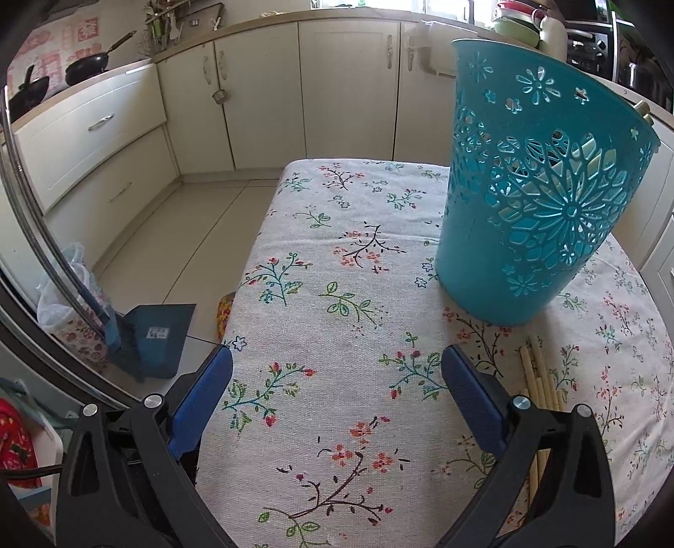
blue dustpan visible? yes
Along the viewing direction, how far away is the point at <324, 249>? 0.201 metres
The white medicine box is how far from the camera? I'd need a view that shows the white medicine box, and this one doesn't.
Do you have the floral tablecloth in sight? yes
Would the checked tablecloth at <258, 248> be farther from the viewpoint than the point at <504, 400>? No checked tablecloth in view, so I can't say.
Report the depth value at the point at <369, 351>. 0.144 metres
